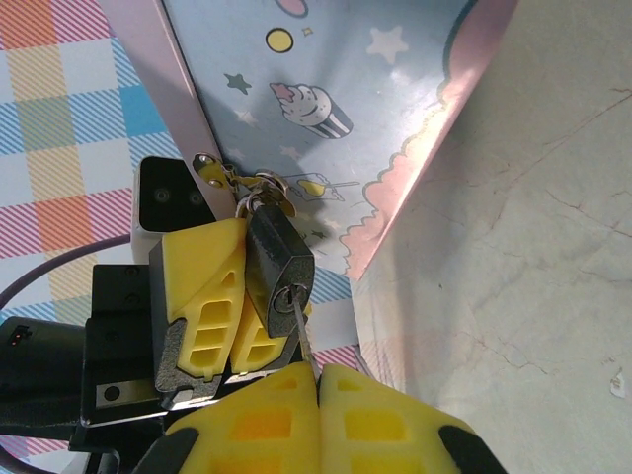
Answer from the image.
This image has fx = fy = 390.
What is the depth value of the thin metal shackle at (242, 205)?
135 mm
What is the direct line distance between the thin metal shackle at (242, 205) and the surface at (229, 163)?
15 mm
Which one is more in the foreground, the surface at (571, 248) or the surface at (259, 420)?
the surface at (259, 420)
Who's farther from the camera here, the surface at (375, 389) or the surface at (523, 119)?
the surface at (523, 119)
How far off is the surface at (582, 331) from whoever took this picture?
140 mm
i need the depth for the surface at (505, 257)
182 mm
